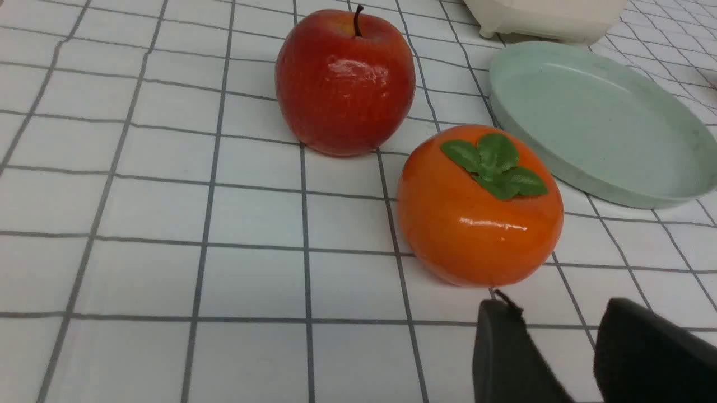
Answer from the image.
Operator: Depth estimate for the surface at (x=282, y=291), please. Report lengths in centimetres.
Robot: 22.9 centimetres
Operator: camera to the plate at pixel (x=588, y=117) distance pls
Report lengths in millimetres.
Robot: 399 millimetres
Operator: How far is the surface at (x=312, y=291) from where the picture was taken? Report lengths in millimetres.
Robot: 232 millimetres
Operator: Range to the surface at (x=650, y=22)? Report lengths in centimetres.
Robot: 60.1 centimetres
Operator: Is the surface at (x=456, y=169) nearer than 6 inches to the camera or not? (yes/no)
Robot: No
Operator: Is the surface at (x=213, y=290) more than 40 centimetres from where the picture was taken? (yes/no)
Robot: No
